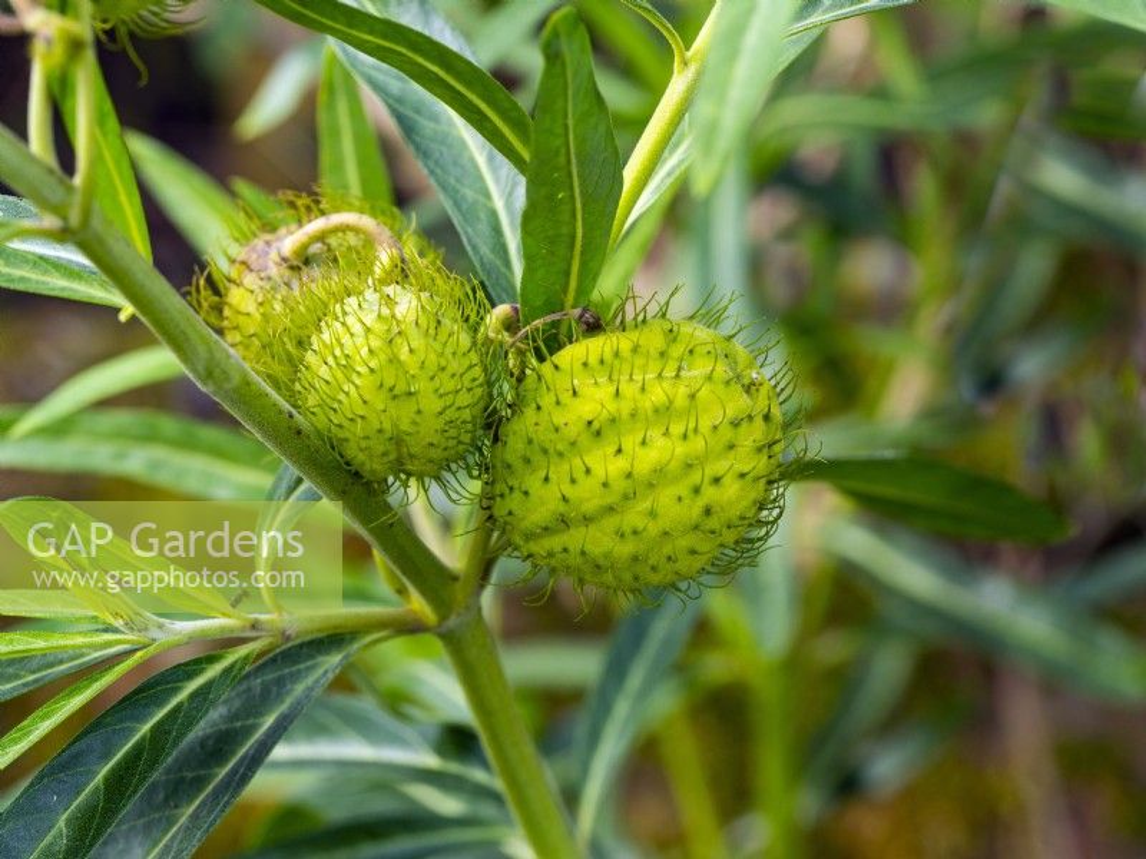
* **depth to the green stem located at (40, 108) (cm):** 29.2
* **est. distance point (764, 603) to the green stem located at (40, 108) (cm):** 32.9
* **range to the narrow green leaf located at (940, 497) (cm):** 43.1
* **the balloon seed pod located at (642, 457) depth estimate (cm):** 33.6
* **camera depth of the lance-shaped leaf located at (567, 178) (cm):** 32.6
* **point (259, 322) observed depth (cm):** 36.4
